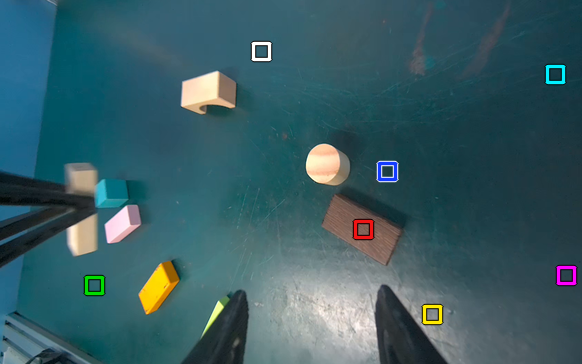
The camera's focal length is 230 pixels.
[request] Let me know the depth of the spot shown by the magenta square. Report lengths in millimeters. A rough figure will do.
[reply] Roughly 136 millimetres.
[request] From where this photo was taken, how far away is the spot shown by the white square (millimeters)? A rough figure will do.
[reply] Roughly 268 millimetres.
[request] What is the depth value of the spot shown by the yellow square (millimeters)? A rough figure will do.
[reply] Roughly 171 millimetres.
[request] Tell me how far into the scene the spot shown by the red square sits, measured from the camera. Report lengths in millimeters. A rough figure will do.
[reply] Roughly 185 millimetres.
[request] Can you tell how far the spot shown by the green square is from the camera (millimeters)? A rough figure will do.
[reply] Roughly 406 millimetres.
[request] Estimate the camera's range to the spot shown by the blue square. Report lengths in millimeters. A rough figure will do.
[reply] Roughly 192 millimetres.
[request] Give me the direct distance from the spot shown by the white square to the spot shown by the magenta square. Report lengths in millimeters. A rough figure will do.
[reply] Roughly 314 millimetres.
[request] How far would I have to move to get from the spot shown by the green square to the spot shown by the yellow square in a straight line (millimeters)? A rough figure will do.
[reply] Roughly 485 millimetres.
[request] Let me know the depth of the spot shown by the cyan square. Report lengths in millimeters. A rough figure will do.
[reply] Roughly 141 millimetres.
